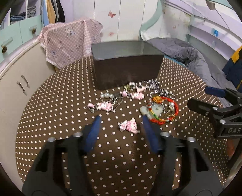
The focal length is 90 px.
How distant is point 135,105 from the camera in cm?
16.0

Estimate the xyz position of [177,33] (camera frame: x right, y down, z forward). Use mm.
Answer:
(1150, -1224, 1355)

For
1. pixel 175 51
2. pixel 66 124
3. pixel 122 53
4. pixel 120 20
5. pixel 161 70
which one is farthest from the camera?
pixel 120 20

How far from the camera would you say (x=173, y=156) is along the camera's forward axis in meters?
0.045

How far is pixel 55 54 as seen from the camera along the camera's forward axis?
705 millimetres

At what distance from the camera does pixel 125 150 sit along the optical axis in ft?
0.349

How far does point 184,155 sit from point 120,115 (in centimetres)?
11.0

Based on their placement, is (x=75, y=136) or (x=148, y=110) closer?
(x=75, y=136)

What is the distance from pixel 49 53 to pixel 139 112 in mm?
990

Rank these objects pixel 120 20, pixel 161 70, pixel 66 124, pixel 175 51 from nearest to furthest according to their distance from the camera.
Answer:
1. pixel 66 124
2. pixel 161 70
3. pixel 175 51
4. pixel 120 20

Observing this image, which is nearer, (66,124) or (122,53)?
(66,124)

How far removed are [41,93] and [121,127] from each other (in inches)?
7.93

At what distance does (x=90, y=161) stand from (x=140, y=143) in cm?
7.3

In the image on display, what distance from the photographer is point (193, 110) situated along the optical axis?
0.340ft

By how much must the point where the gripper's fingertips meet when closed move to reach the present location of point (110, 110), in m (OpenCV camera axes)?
(-0.017, -0.006, 0.018)

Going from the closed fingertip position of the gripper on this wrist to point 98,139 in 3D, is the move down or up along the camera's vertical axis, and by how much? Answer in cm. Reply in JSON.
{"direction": "down", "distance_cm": 2.9}

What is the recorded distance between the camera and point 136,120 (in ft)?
0.461

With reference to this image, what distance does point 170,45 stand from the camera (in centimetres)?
107.4

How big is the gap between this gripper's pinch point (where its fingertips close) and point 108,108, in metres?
0.029

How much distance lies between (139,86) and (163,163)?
0.157 meters

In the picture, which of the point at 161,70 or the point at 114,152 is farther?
the point at 161,70

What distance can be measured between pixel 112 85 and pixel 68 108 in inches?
3.70

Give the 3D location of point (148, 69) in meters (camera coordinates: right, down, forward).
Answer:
(0.058, -0.050, 0.190)

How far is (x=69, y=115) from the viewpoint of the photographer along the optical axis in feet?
0.448

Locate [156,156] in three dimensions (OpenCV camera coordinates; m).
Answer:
(0.048, 0.087, 0.099)

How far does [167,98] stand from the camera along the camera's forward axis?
0.563ft

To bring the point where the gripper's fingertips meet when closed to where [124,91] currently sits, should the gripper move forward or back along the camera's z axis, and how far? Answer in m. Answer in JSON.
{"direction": "forward", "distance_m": 0.038}
